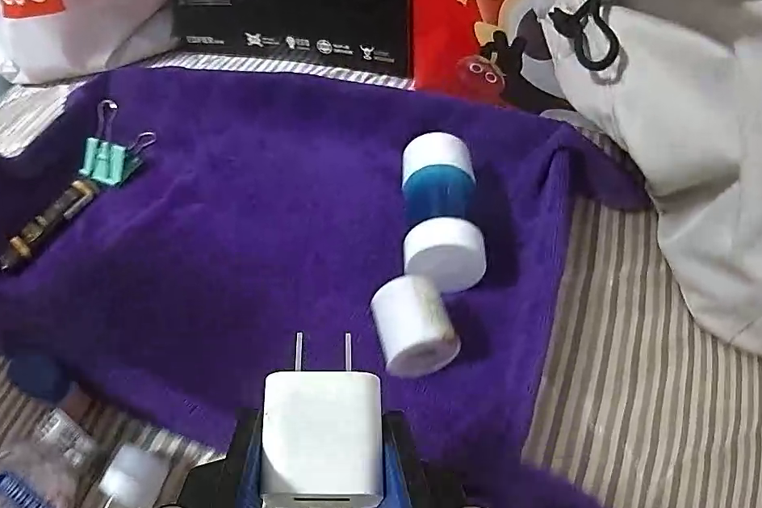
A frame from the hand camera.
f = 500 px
Q: Counting sideways only, which of the small bottle near (27,489) or the white charger sits farther from the right side of the frame?
A: the small bottle
Q: If the camera photo were rotated 360 degrees, which side of the small bottle near (27,489) would the white charger appear on: right or left?
A: right
